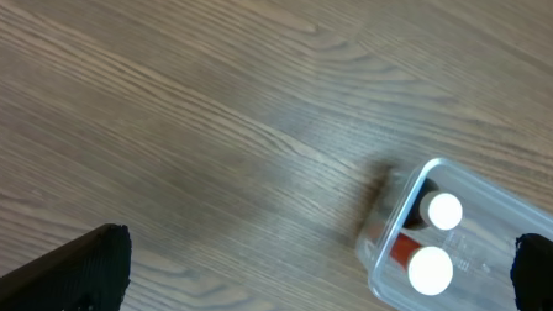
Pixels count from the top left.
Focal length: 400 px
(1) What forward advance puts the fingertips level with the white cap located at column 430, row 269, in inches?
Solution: approximately 5.5 in
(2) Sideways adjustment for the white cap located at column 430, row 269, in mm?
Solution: 80 mm to the right
